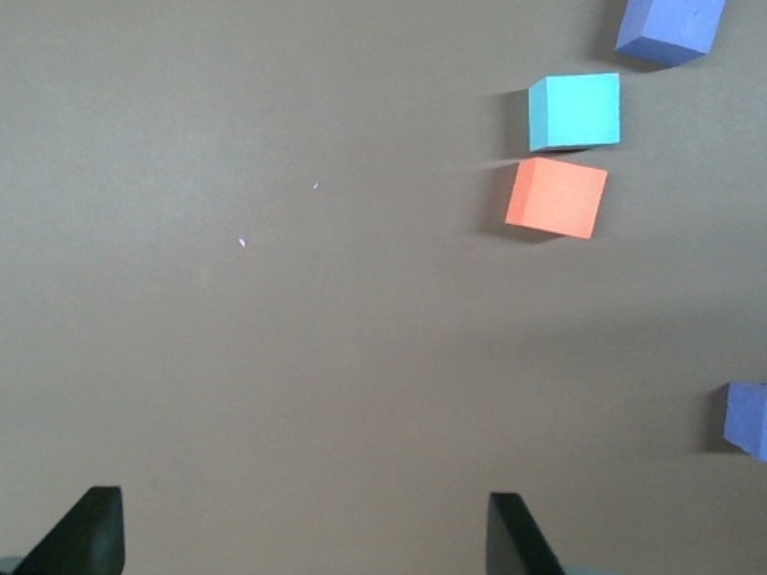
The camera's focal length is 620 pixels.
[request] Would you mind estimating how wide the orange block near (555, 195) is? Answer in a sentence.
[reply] The span of the orange block near (555, 195) from edge to edge is 7.5 cm.
